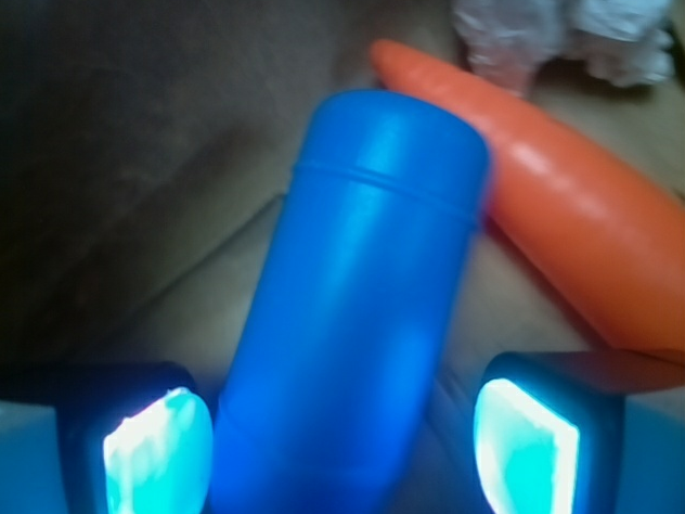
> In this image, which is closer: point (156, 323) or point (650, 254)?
point (650, 254)
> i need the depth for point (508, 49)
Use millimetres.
80
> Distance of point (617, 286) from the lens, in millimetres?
67
